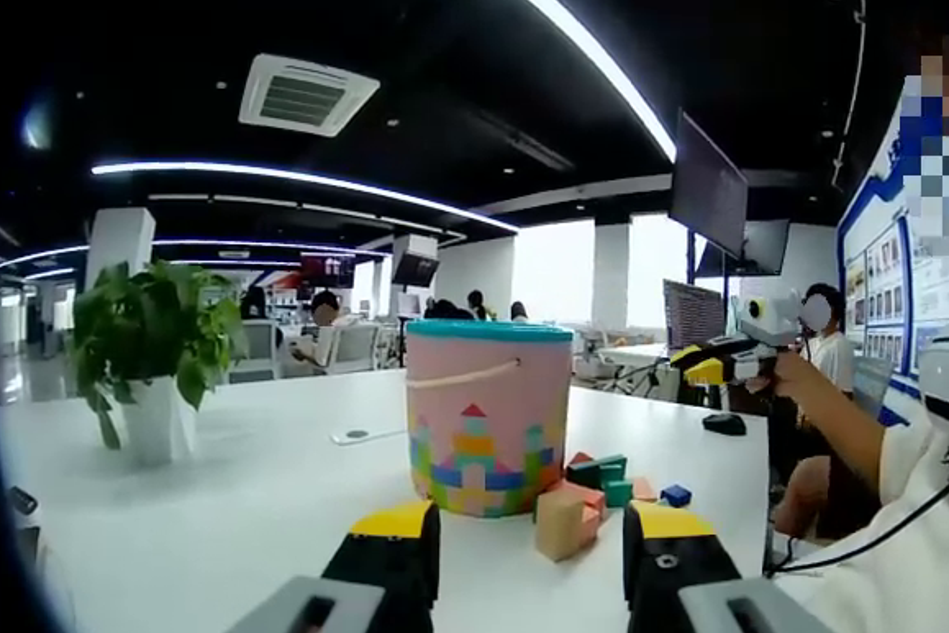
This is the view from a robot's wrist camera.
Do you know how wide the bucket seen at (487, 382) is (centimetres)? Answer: about 17.3 centimetres
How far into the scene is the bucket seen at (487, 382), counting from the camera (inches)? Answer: about 12.8 inches
